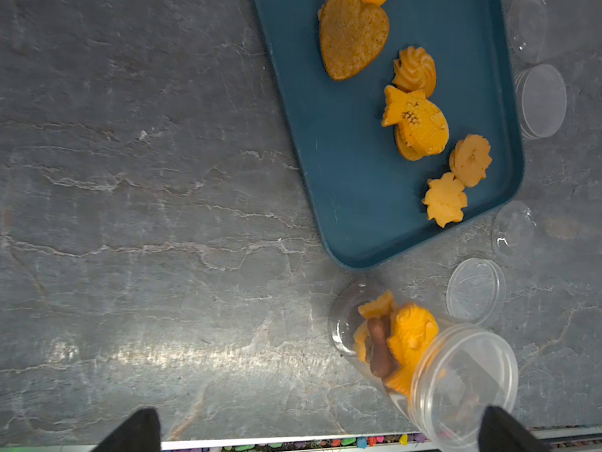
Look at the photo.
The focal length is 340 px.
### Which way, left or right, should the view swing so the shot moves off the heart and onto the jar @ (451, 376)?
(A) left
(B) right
(B)

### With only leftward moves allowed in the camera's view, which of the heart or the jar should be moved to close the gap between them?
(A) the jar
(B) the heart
(A)

